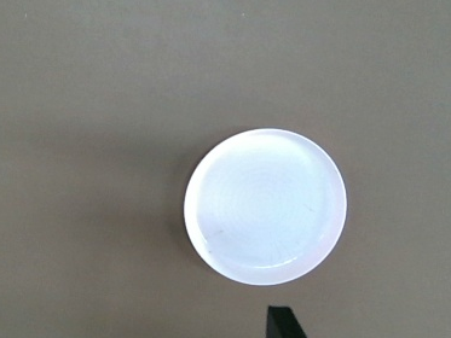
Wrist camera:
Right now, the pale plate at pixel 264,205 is 40.1 cm from the gripper tips.
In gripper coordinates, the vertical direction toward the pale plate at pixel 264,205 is down.
